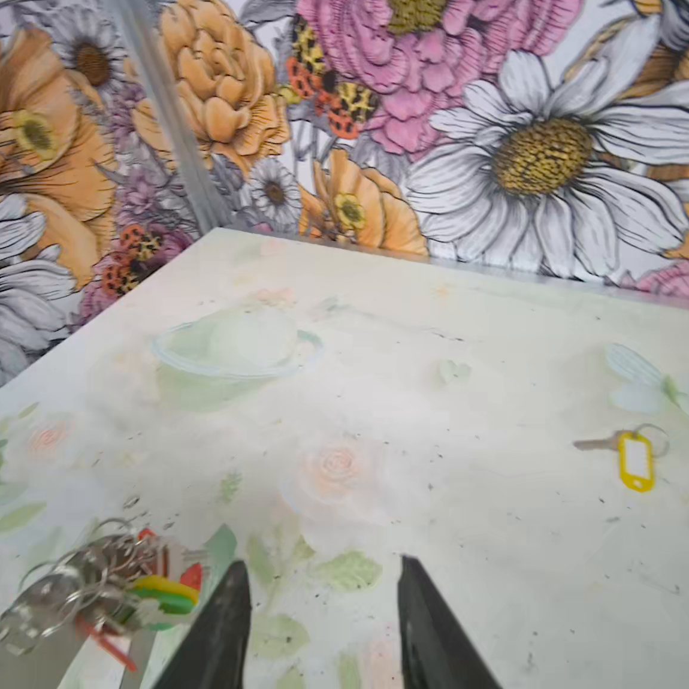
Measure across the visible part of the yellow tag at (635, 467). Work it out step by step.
Physical size: about 4.7 cm
Endpoints: (633, 433), (638, 491)
Size in pixels = sqrt((638 - 633)^2 + (491 - 433)^2) = 58 px
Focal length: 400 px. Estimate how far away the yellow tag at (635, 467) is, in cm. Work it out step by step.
Depth = focal length * physical size / size in pixels = 400 * 4.7 / 58 = 32.4 cm
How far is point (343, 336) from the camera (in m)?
0.518
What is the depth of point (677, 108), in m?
0.368
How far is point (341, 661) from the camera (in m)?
0.282
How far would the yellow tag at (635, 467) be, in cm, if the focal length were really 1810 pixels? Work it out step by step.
Depth = focal length * physical size / size in pixels = 1810 * 4.7 / 58 = 146.7 cm
